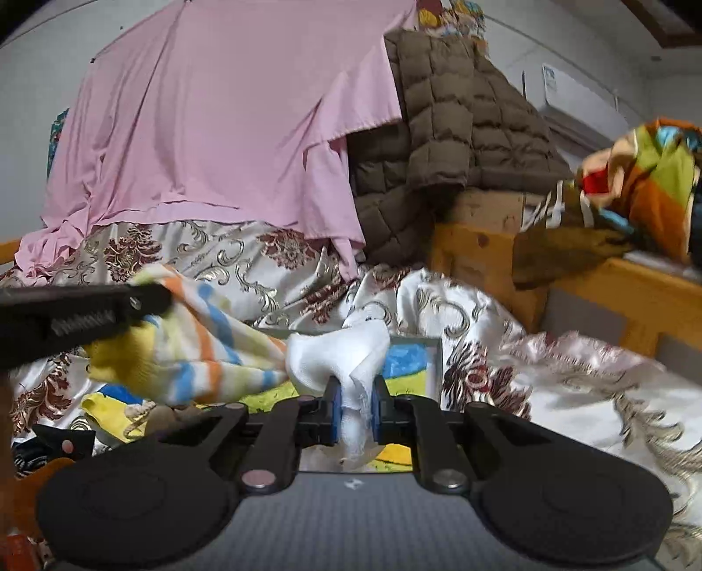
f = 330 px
quick check: the spot at pixel (240, 116) or the spot at pixel (519, 288) closer to cam? Answer in a sentence. Answer: The spot at pixel (519, 288) is the nearer one.
Need to know how much deeper the spot at pixel (579, 129) is than the spot at pixel (378, 68). Tell me briefly. Answer: Close to 51.0 centimetres.
Does the camera see the spot at pixel (239, 191) at a greater distance than the spot at pixel (423, 478)? Answer: Yep.
Please compute the straight-line distance between the spot at pixel (239, 191) and the spot at pixel (431, 324). Tell me briefly. Answer: About 74.5 centimetres.
Estimate depth: the spot at pixel (431, 324). Answer in a sentence. Answer: The depth is 41.7 centimetres.
